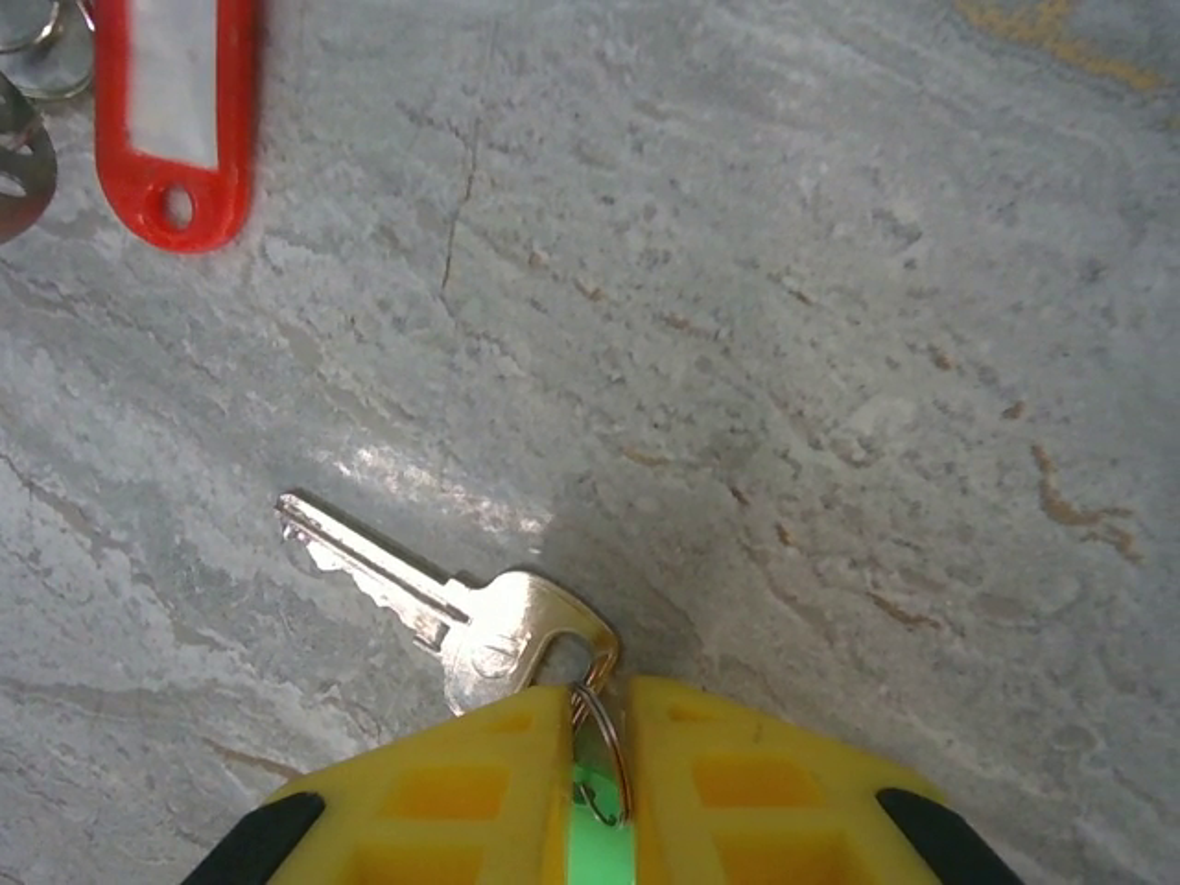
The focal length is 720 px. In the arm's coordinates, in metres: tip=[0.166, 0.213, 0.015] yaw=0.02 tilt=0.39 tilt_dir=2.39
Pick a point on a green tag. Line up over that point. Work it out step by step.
Green tag: at (594, 830)
Where the gripper would land: (604, 709)
Gap right in the image ≈ -0.002 m
Gap up in the image ≈ -0.019 m
Image right, in the arm's axes = (cos(yaw), sin(yaw)) = (cos(0.02), sin(0.02)) = (1.000, 0.020)
Image up, in the arm's axes = (-sin(yaw), cos(yaw)) = (-0.020, 1.000)
Move = gap right · image right + gap up · image up = -0.002 · (1.000, 0.020) + (-0.019) · (-0.020, 1.000) = (-0.002, -0.019) m
Goal = tip + move = (0.166, 0.213) + (-0.002, -0.019) = (0.164, 0.194) m
Distance to move = √((-0.002)² + (-0.019)²) = 0.019 m
Already lined up (within 0.02 m)? 0.019 < 0.02, so yes
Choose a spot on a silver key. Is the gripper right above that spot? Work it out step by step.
Silver key: at (452, 609)
Where the gripper would land: (604, 709)
Gap right in the image ≈ -0.022 m
Gap up in the image ≈ 0.012 m
Image right, in the arm's axes = (cos(yaw), sin(yaw)) = (cos(0.02), sin(0.02)) = (1.000, 0.020)
Image up, in the arm's axes = (-sin(yaw), cos(yaw)) = (-0.020, 1.000)
Move = gap right · image right + gap up · image up = -0.022 · (1.000, 0.020) + 0.012 · (-0.020, 1.000) = (-0.022, 0.012) m
Goal = tip + move = (0.166, 0.213) + (-0.022, 0.012) = (0.144, 0.225) m
Distance to move = √((-0.022)² + 0.012²) = 0.025 m
Lined up (within 0.02 m)? 0.025 ≥ 0.02, so no
